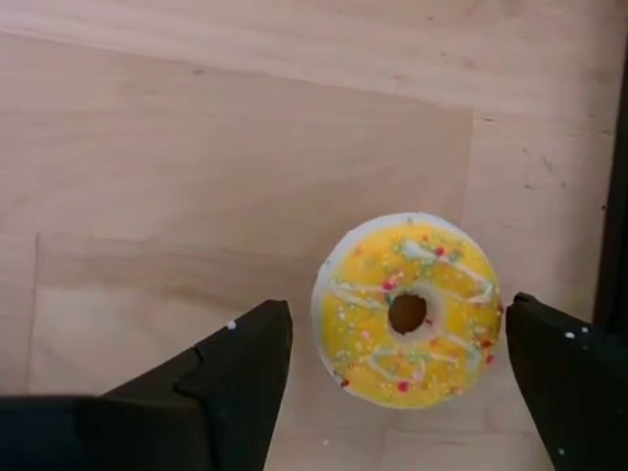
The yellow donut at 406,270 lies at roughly 0.101 m from the camera.
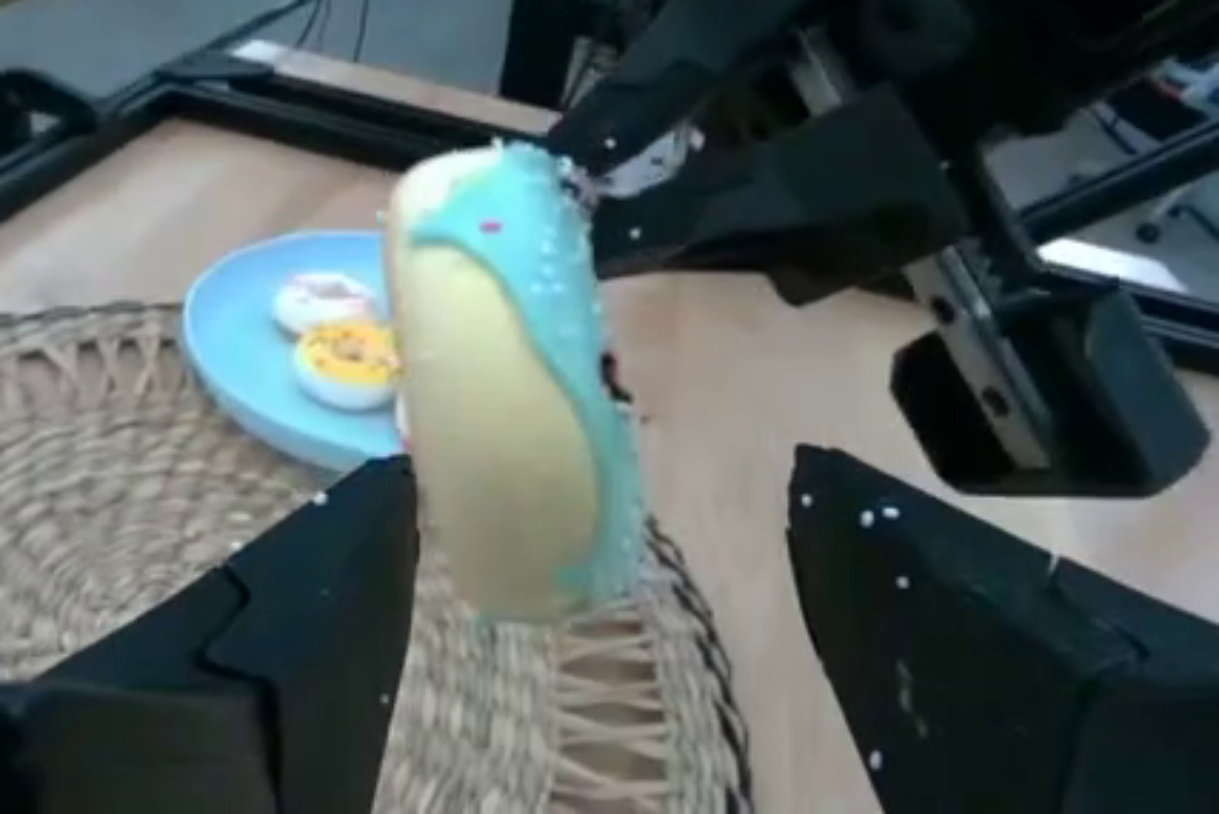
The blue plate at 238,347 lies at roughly 0.381 m from the camera.
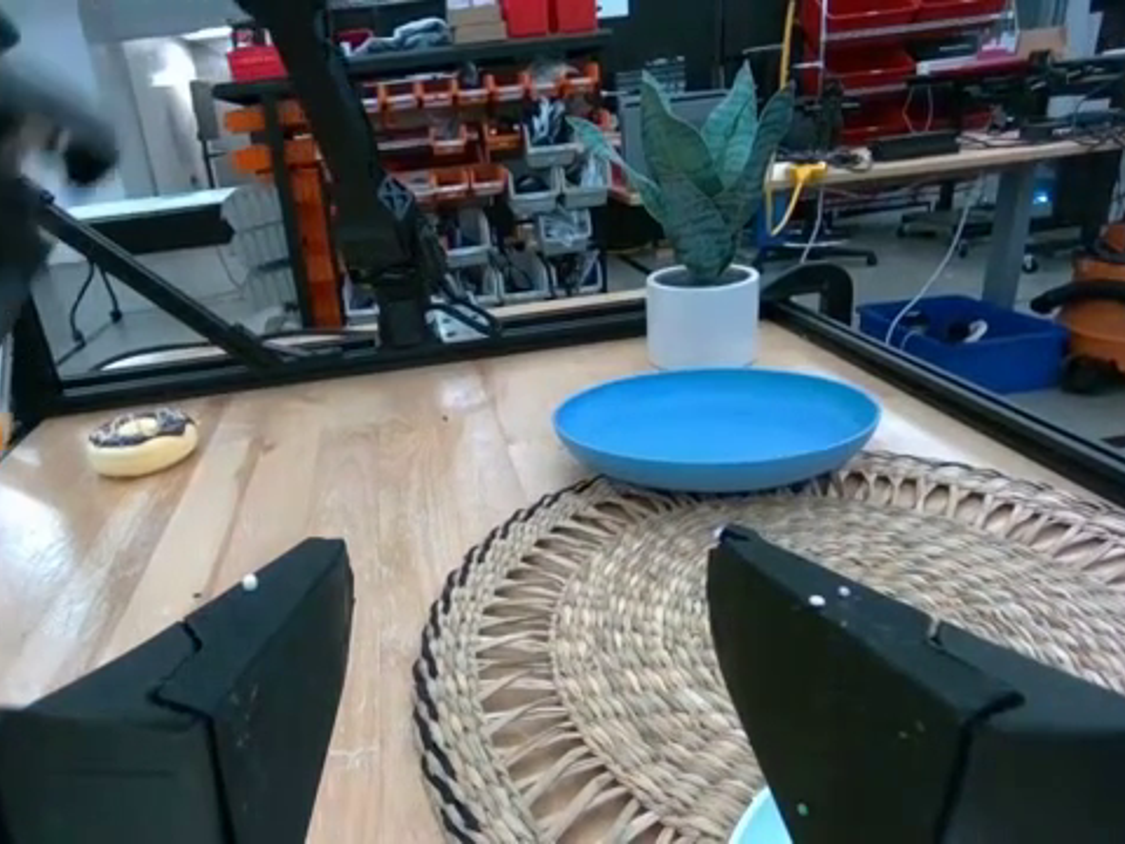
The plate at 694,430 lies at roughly 0.516 m from the camera.
